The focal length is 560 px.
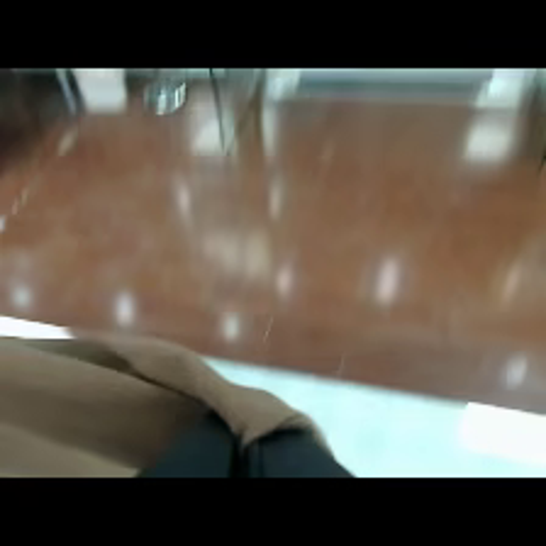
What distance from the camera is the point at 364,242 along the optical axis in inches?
40.53

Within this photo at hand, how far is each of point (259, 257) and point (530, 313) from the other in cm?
45.8

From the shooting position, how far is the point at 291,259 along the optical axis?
1.022 m

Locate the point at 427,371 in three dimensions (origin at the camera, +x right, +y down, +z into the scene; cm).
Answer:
(28.0, 10.0, 82.0)

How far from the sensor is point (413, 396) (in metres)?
0.797

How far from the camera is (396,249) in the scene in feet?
3.300

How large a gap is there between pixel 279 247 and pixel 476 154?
486 millimetres

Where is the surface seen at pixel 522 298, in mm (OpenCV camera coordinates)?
(458, -8, 899)

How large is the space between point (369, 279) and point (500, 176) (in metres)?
0.393

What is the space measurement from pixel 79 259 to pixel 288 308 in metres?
0.436

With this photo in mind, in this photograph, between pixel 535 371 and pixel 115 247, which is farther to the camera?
pixel 115 247

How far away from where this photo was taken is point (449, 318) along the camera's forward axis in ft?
2.908

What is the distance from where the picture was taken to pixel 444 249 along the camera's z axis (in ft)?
3.256

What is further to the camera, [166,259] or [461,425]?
[166,259]

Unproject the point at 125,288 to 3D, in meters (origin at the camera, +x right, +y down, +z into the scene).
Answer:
(-0.203, -0.026, 1.019)

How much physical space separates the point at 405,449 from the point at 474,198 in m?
0.568

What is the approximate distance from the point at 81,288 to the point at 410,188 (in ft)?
2.210

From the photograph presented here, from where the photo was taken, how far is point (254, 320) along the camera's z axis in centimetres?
92.6

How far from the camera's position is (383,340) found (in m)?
0.870

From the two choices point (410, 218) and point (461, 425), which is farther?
point (410, 218)

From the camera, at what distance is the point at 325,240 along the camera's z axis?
3.432ft
